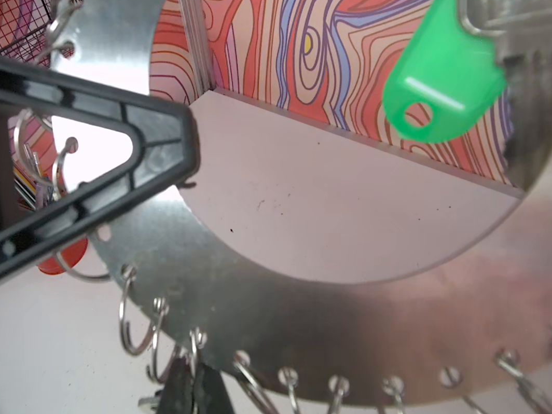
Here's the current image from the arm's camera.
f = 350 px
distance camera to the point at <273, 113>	73.7 cm
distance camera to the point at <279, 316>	8.7 cm
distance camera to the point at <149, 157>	7.6 cm
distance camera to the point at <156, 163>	7.6 cm
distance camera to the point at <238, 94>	81.0 cm
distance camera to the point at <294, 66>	69.4 cm
